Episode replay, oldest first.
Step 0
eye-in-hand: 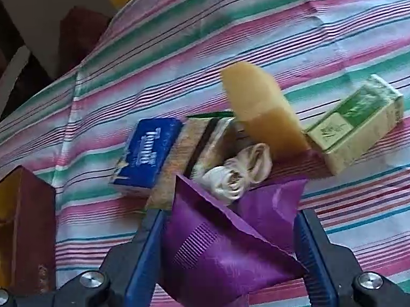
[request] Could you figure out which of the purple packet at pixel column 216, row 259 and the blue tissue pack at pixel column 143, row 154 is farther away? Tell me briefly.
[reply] Farther: the blue tissue pack
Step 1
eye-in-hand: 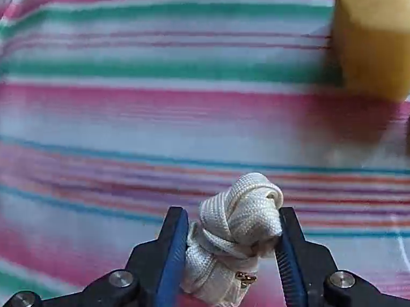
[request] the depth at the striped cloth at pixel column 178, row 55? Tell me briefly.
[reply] 0.182 meters, roughly.
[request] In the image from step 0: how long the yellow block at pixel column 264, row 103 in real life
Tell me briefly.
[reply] around 0.085 meters
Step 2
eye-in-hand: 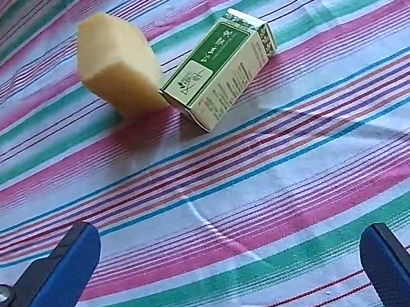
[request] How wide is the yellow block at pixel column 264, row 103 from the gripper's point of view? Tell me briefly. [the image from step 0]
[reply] 0.035 meters
